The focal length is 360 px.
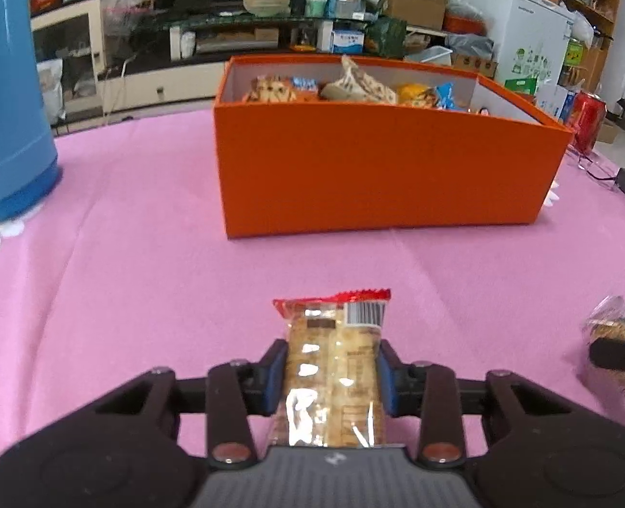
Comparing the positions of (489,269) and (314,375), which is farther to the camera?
(489,269)

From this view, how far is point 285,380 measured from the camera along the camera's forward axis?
13.3 centimetres

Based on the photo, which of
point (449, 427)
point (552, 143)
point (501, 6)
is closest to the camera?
point (449, 427)

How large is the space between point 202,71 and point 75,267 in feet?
4.49

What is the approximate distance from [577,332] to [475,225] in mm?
132

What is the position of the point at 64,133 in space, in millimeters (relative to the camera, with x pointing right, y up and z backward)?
(-1163, 557, -1315)

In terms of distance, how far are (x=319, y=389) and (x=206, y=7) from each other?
1.80 m

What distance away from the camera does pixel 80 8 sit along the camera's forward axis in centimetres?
105.3

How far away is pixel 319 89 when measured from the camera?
251mm

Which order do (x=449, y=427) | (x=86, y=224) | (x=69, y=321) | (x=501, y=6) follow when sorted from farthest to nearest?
(x=501, y=6)
(x=86, y=224)
(x=69, y=321)
(x=449, y=427)

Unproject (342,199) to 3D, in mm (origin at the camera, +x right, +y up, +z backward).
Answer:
(21, 39, -256)

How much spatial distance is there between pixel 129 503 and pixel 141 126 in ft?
1.65

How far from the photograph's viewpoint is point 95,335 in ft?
0.64

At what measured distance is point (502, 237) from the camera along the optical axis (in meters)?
0.29

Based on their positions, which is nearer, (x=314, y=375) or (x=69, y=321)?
(x=314, y=375)

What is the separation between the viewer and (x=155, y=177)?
13.25 inches

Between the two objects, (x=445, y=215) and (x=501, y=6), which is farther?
(x=501, y=6)

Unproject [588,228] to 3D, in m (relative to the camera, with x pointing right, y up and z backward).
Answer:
(0.306, 0.030, -0.314)

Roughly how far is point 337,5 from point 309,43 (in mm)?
231

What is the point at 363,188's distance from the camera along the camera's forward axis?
0.827 feet

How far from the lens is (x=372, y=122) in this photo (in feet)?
0.71

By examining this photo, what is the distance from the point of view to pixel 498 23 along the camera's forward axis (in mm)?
1447

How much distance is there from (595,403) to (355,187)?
0.741 ft
